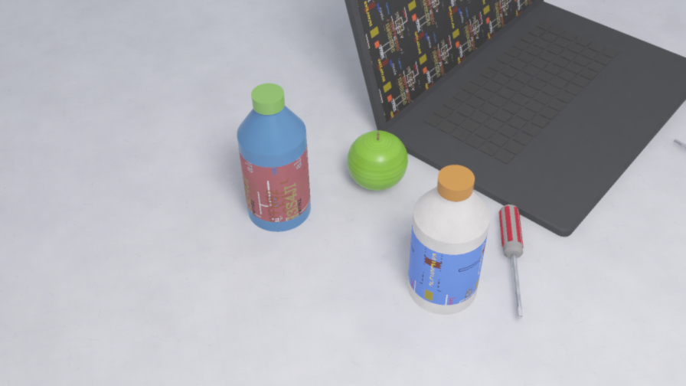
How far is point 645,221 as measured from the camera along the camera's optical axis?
802 mm

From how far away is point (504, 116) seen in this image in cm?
90.0

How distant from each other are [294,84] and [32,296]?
397mm

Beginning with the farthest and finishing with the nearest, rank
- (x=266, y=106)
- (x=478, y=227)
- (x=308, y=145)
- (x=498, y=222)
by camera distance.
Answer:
(x=308, y=145) > (x=498, y=222) > (x=266, y=106) > (x=478, y=227)

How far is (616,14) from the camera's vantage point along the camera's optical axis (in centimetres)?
106.5

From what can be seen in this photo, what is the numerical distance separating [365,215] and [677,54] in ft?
1.549

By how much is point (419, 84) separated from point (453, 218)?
30.2 cm

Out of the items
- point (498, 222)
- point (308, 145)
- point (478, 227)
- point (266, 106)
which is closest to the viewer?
point (478, 227)

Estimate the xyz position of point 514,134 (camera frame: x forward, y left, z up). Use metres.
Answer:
(0.878, -0.192, 0.066)

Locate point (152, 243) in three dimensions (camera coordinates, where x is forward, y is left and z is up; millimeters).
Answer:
(789, 192, -51)

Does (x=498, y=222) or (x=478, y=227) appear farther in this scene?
(x=498, y=222)

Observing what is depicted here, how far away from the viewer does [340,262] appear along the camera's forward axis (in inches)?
30.29

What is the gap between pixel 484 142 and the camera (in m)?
0.870

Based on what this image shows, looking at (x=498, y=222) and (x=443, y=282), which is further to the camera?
(x=498, y=222)

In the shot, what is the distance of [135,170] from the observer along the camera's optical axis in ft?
2.832

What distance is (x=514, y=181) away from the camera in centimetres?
82.8

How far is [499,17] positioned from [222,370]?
0.578 m

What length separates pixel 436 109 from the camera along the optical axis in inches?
35.88

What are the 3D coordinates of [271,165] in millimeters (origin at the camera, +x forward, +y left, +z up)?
(731, 67, 25)

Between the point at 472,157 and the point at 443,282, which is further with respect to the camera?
the point at 472,157

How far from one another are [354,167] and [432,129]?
0.129 metres

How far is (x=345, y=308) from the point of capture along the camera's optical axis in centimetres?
73.1

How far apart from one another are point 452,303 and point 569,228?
0.518 ft
